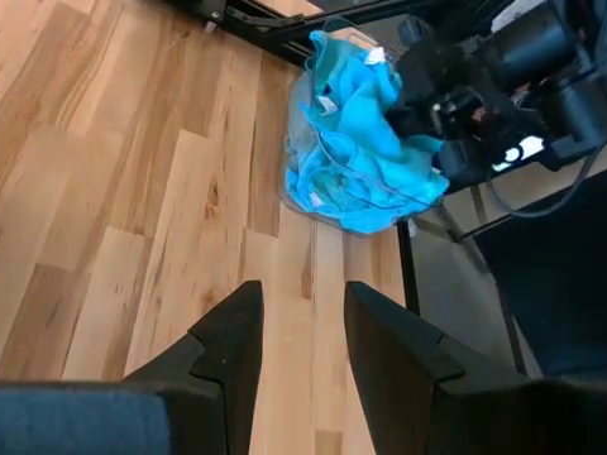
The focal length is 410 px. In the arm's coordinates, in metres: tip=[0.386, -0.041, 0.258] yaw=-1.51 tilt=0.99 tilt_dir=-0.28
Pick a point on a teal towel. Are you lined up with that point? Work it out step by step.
Teal towel: pixel (362, 178)
Spot straight below the gripper: (130, 421)
Offset right in the image: about 0.176 m
Offset up in the image: about 0.228 m
Image right, in the arm's axes = (cos(yaw), sin(yaw)) = (cos(-1.51), sin(-1.51)) = (0.061, -0.998)
Image up, in the arm's axes = (-sin(yaw), cos(yaw)) = (0.998, 0.061)
Move = offset right * image right + offset up * image up = 0.176 * (0.061, -0.998) + 0.228 * (0.998, 0.061) = (0.238, -0.162) m
New position = tip + move = (0.386, -0.041) + (0.238, -0.162) = (0.624, -0.203) m
Length of the move = sqrt(0.238^2 + (-0.162)^2) = 0.288 m
Lined up (within 0.02 m)? 0.288 >= 0.02, so no
